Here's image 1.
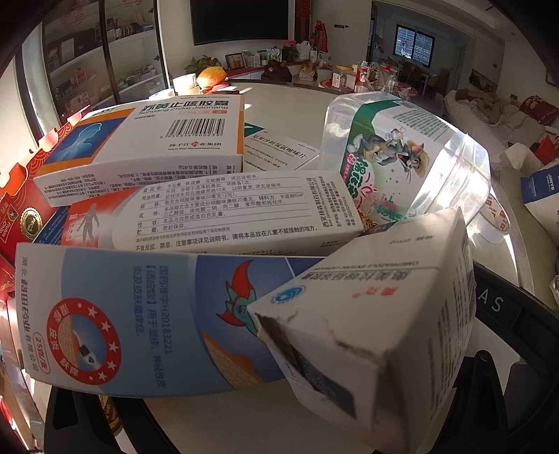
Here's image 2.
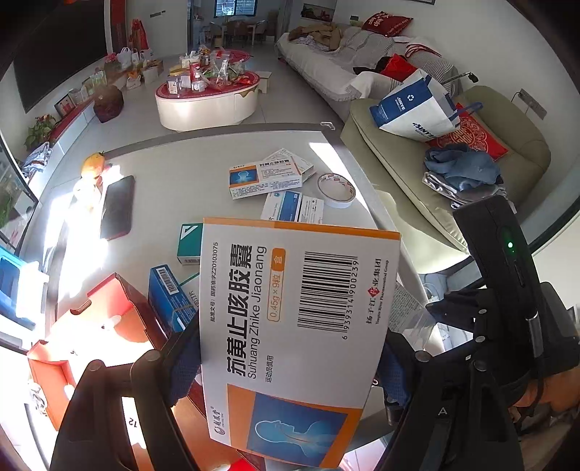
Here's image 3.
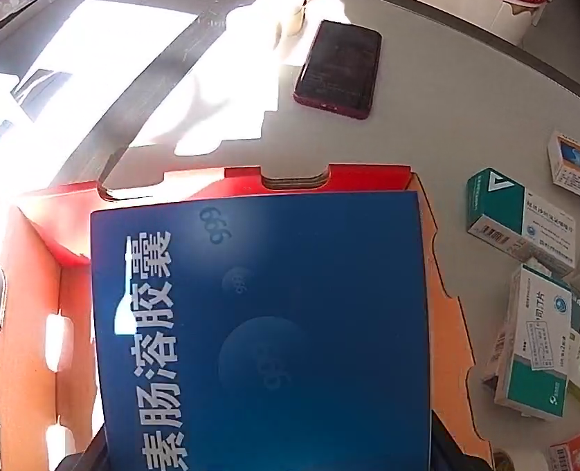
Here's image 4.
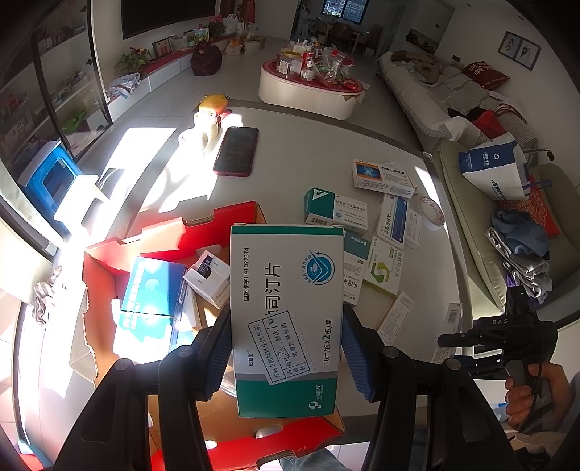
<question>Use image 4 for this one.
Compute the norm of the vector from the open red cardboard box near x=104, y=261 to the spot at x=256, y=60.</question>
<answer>316.1 cm.</answer>
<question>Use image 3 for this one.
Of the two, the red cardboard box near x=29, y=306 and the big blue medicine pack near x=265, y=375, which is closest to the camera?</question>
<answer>The big blue medicine pack.</answer>
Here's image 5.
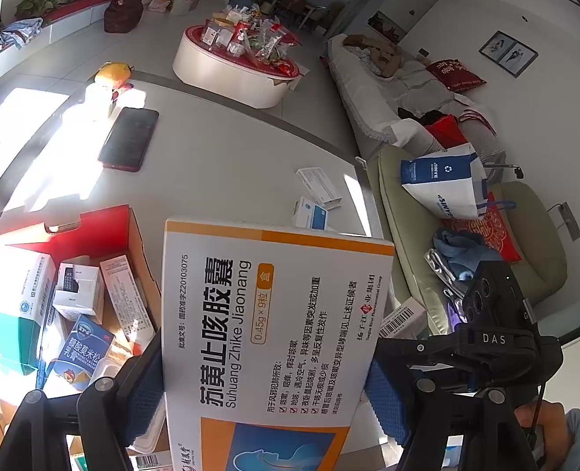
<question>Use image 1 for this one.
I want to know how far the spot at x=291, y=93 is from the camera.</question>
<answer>33.0 cm.</answer>
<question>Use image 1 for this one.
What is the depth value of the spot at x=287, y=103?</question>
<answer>28.8 cm.</answer>
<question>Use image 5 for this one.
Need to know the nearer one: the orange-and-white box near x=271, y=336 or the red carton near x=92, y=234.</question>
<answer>The orange-and-white box.</answer>
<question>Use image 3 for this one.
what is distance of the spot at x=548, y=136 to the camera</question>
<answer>43.7 cm.</answer>
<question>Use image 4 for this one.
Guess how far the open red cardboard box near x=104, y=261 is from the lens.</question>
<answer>22.7 cm.</answer>
